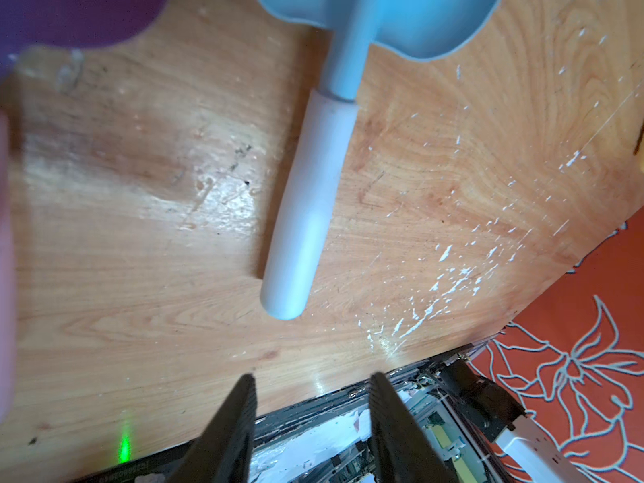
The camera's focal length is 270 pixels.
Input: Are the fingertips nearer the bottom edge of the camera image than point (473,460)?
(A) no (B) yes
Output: A
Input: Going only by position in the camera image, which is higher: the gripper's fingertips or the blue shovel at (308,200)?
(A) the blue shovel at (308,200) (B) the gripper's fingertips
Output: A
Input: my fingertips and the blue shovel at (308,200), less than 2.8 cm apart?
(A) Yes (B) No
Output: B
